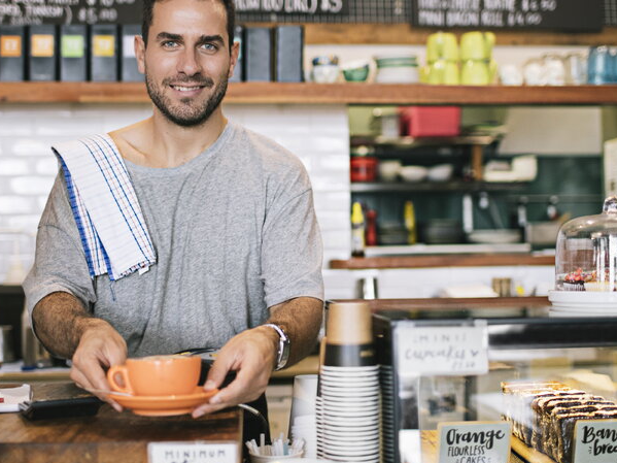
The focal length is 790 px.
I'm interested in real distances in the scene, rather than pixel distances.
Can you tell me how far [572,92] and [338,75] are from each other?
113 cm

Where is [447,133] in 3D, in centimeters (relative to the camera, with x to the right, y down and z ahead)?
(89, -63, 510)

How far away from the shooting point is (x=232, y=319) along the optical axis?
174 centimetres

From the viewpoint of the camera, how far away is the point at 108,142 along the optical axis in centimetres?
169

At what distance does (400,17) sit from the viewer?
13.7ft

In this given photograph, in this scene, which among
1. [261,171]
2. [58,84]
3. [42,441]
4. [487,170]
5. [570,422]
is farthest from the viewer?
[487,170]

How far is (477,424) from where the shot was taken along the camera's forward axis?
1.42 m

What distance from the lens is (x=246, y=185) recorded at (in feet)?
5.79

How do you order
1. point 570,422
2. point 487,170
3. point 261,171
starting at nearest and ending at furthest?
1. point 570,422
2. point 261,171
3. point 487,170

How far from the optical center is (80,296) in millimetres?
1651

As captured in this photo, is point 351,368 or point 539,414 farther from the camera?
point 539,414

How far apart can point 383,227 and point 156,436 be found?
3878 millimetres

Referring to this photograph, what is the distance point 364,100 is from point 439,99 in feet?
1.17

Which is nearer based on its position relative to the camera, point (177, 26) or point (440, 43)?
point (177, 26)

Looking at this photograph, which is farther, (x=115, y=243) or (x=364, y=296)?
(x=364, y=296)

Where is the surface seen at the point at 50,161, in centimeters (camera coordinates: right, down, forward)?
(-127, -34, 382)

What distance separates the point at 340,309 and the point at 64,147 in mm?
783

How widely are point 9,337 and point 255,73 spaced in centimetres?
159

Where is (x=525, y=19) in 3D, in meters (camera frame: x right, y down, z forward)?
(1.15, -1.12, 4.21)

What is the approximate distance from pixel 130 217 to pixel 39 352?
6.07 feet

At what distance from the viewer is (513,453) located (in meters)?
1.51

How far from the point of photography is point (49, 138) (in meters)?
3.80

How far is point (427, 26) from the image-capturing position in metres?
4.18
